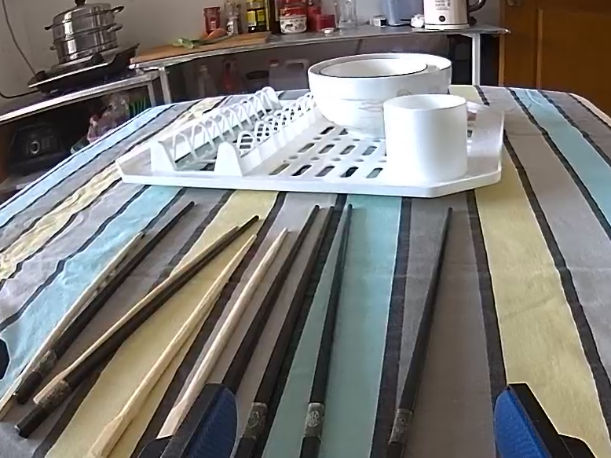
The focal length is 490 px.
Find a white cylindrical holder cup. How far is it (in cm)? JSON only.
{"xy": [424, 127], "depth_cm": 35.5}
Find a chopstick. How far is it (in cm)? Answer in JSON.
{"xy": [393, 457], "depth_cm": 17.9}
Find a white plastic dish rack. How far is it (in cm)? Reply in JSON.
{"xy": [262, 141], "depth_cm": 45.6}
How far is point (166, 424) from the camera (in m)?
0.199
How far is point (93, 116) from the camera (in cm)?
142.5
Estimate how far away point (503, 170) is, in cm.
42.4
